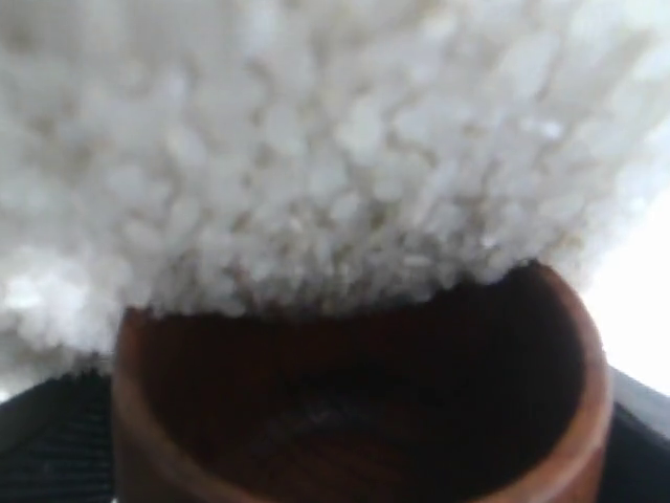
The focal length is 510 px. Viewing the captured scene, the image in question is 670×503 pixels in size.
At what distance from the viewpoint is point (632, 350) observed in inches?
8.87

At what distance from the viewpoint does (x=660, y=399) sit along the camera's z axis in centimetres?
7.8

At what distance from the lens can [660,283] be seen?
0.600 feet

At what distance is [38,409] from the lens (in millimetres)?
74

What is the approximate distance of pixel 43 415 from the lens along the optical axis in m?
0.073

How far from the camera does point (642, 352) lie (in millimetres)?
232

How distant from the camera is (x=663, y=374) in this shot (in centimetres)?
27.1
